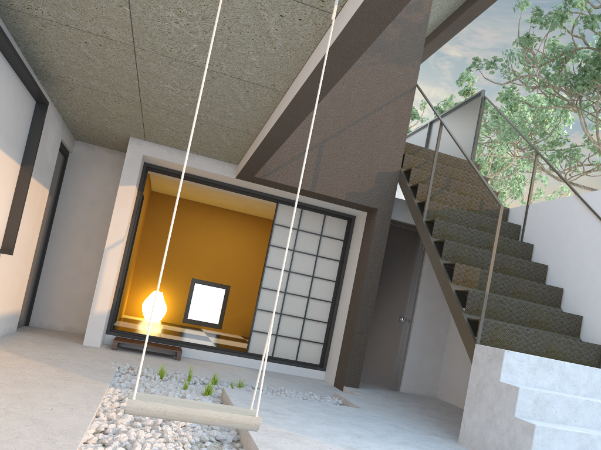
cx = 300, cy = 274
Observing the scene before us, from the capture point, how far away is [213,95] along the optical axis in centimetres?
376

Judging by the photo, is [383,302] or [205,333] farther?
[205,333]

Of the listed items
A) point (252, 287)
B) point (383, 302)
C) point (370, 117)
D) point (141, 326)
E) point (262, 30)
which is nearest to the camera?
point (262, 30)

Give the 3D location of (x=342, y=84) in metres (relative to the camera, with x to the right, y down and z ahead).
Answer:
(0.46, -2.06, 5.64)

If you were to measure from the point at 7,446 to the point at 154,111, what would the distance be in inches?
122

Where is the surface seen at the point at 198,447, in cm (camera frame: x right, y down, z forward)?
(-55, 94, 281)

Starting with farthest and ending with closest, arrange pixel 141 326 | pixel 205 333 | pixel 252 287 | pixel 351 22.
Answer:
pixel 252 287 → pixel 205 333 → pixel 141 326 → pixel 351 22

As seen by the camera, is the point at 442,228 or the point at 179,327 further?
the point at 179,327

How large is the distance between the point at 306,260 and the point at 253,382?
1.86m

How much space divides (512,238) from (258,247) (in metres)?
4.75

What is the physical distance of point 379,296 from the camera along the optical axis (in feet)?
20.3

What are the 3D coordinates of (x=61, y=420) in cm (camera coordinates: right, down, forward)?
(-121, 74, 262)

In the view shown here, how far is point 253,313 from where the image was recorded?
8868 millimetres

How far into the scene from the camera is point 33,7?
117 inches

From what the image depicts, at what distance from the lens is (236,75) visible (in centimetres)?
334

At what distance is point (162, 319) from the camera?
8480 millimetres

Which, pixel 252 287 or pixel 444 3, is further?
pixel 252 287

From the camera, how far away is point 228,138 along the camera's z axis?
473 centimetres

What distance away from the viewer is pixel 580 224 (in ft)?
15.1

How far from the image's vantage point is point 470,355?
3.83 metres

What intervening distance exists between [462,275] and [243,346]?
11.6ft

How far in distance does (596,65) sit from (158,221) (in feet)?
21.3

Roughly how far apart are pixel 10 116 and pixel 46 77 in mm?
594
